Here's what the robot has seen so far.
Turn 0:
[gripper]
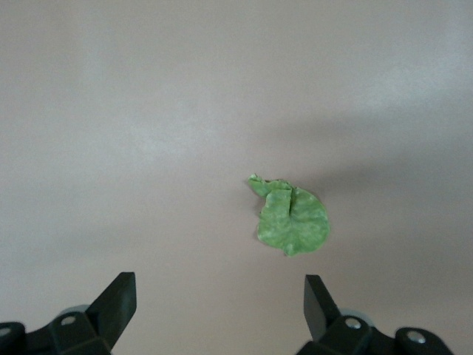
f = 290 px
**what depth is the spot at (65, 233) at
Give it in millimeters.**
~463 mm

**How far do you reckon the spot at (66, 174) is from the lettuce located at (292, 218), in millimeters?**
~357 mm

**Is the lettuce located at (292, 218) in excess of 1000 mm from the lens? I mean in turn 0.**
No

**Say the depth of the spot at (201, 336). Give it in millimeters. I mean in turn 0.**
~480 mm

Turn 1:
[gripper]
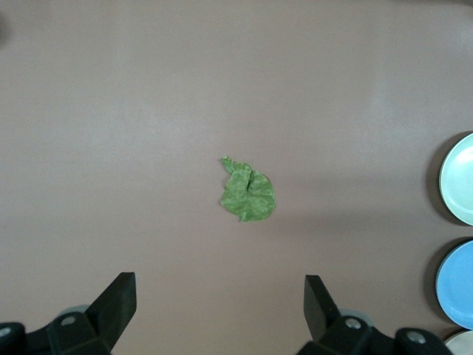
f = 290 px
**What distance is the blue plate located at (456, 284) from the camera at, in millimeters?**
~597 mm

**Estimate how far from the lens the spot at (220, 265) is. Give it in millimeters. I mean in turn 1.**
~604 mm

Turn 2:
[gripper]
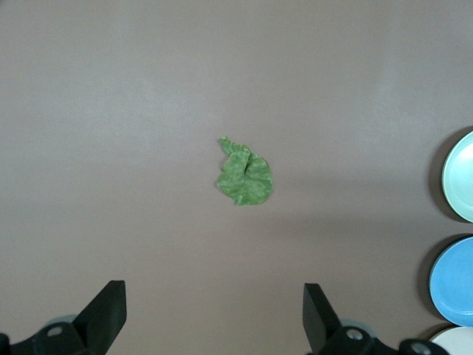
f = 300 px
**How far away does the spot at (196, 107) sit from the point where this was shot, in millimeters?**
~591 mm

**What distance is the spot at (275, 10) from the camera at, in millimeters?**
~572 mm

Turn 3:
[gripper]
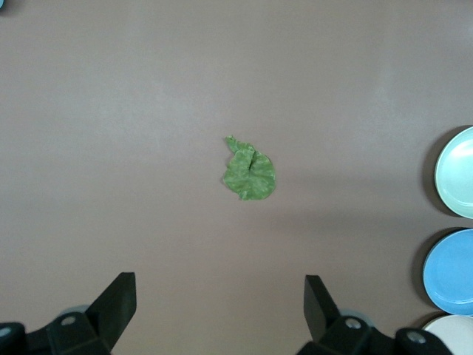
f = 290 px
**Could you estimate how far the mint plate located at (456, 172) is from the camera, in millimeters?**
~600 mm

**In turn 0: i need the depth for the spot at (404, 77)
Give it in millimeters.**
~398 mm

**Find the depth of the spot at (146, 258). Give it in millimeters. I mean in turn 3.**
~637 mm

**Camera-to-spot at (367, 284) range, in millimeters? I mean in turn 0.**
~450 mm

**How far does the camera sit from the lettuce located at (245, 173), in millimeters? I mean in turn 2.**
~598 mm

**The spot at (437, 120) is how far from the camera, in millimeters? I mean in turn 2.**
~593 mm

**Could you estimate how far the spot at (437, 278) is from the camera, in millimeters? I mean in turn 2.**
~615 mm

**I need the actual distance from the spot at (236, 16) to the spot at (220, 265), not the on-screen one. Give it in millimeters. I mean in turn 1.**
~504 mm

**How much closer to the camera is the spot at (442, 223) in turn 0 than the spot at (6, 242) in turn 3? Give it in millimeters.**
207 mm

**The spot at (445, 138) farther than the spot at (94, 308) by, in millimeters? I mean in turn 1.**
~463 mm

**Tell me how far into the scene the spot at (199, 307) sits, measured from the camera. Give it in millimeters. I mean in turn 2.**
~635 mm

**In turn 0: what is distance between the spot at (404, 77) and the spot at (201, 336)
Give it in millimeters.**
~509 mm

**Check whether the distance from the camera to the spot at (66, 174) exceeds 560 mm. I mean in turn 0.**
No

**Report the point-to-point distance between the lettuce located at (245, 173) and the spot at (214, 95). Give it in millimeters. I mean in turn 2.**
~163 mm

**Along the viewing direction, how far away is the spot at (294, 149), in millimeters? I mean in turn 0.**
~422 mm

